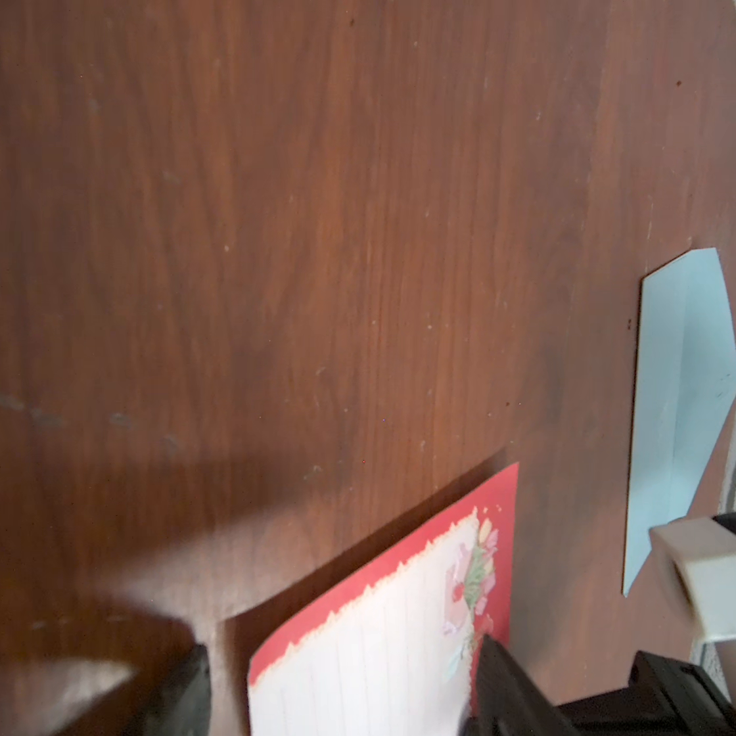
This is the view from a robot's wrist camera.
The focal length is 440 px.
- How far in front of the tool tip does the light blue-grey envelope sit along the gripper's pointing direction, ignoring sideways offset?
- Something like 267 millimeters.
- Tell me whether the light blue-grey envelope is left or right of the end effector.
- Should be right.
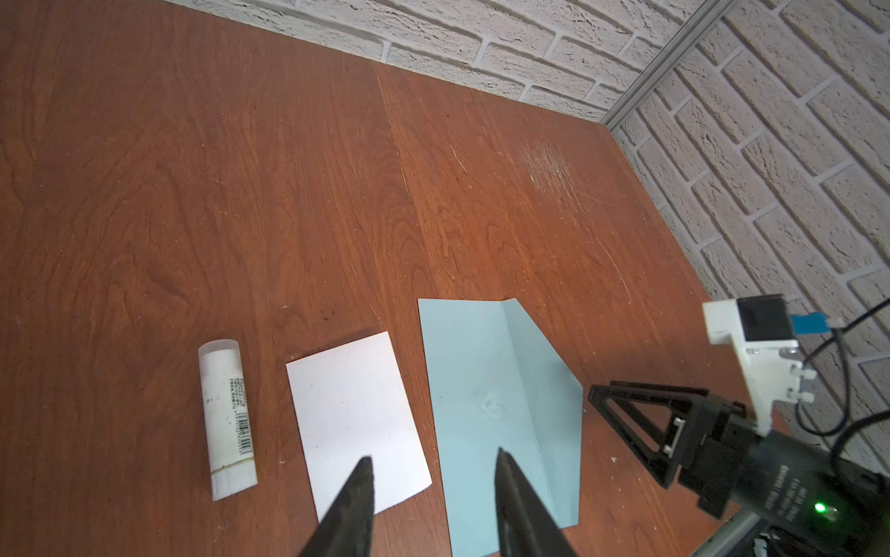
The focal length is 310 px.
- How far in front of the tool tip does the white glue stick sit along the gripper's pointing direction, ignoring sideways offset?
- Something like 83 millimeters.
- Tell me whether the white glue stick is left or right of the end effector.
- Should be left.
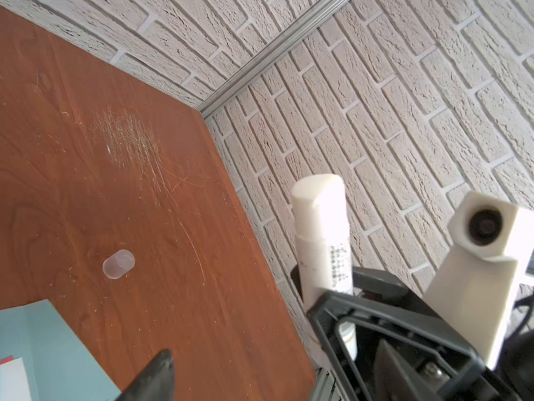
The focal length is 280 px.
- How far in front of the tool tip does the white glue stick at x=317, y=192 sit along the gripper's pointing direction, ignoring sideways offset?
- Something like 41 millimeters.
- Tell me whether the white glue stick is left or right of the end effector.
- Should be right.
